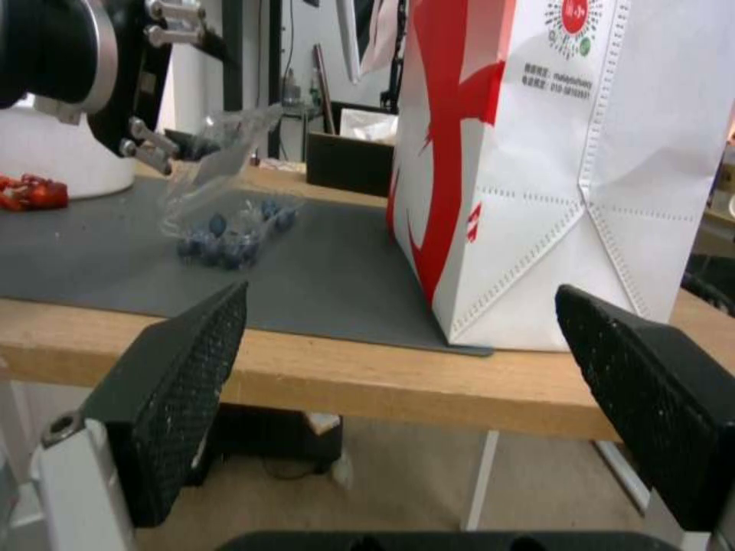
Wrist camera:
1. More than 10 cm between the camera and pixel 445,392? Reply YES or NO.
YES
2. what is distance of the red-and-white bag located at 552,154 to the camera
25.4 cm
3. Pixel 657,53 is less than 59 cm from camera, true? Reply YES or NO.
YES
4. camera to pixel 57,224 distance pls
41.6 cm
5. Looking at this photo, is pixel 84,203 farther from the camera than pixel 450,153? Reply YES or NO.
YES
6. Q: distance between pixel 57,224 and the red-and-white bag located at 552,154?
50.6 cm
